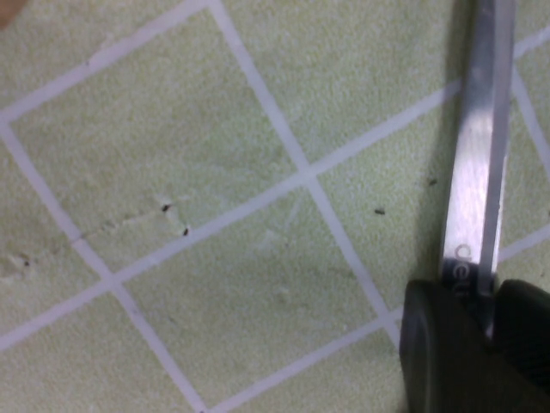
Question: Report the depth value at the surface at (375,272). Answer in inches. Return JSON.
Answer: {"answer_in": 4.7}

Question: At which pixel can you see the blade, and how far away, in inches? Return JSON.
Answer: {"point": [481, 155], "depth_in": 4.4}

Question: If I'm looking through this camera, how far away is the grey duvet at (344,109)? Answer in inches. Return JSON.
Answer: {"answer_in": null}

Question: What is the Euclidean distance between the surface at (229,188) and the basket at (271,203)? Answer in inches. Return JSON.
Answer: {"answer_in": null}

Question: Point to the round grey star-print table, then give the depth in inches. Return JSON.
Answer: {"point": null, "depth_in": null}

